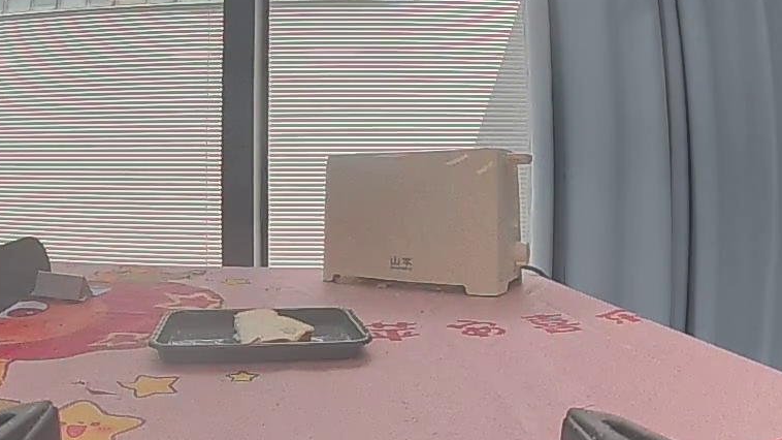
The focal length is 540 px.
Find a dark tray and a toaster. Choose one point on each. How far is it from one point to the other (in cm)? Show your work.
Dark tray: at (181, 341), depth: about 38.4 cm
Toaster: at (434, 219), depth: about 58.9 cm
Difference in the image plane: about 24.3 cm
Depth difference = 58.9 - 38.4 = 20.5 cm
Distance = sqrt(difference in the image plane^2 + depth difference^2) = sqrt(24.3^2 + 20.5^2) = 31.8 cm
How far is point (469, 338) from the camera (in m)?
0.407
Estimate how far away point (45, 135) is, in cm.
115.1
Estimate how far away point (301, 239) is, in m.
1.095
